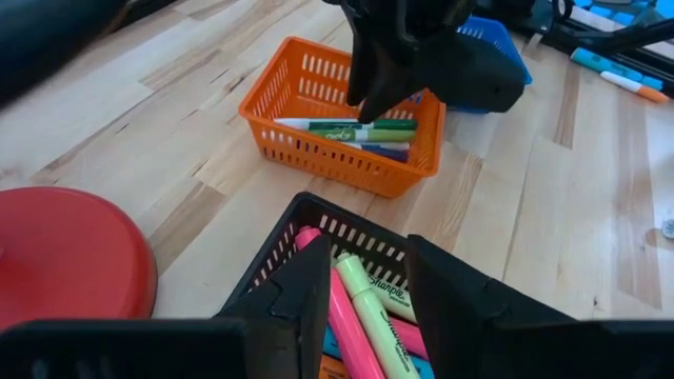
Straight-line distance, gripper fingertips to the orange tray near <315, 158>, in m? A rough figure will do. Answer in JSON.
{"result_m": 0.17}
